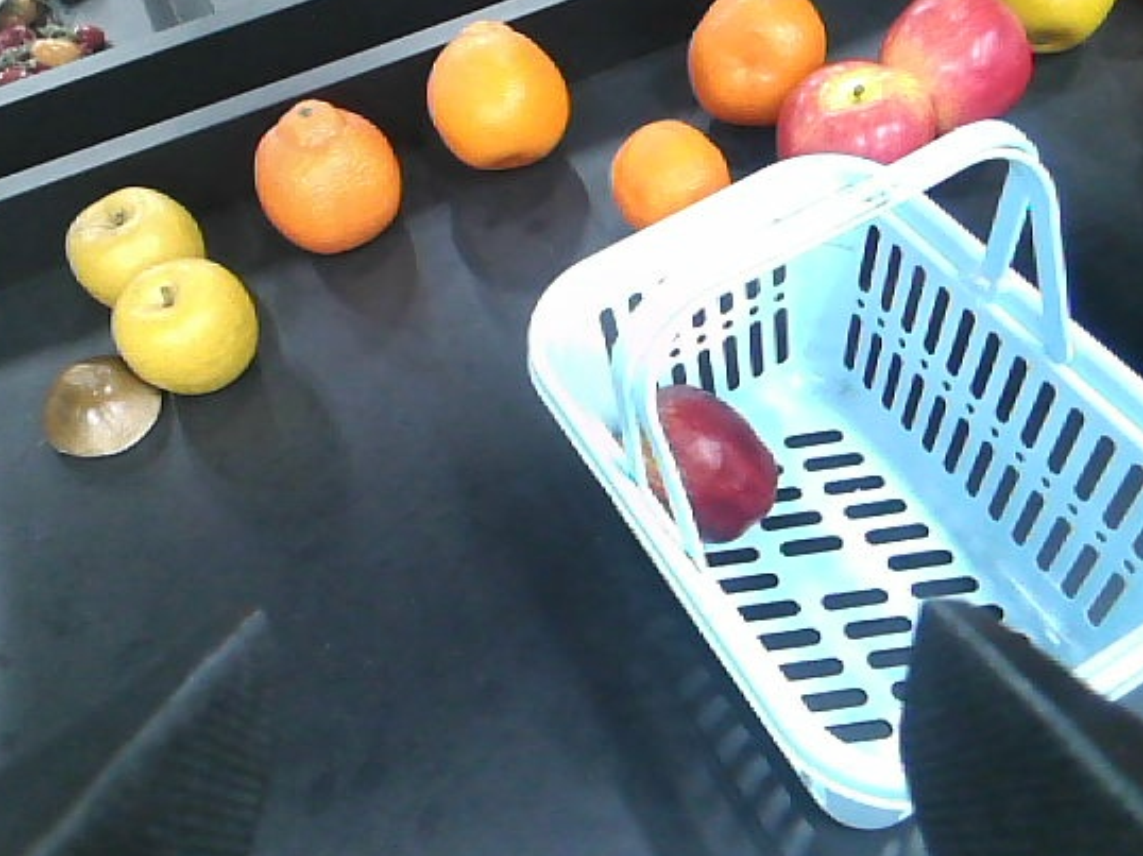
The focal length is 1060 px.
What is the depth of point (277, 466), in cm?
62.8
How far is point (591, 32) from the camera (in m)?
0.776
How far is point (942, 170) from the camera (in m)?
0.360
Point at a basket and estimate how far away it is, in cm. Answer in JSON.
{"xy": [969, 455], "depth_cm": 52.3}
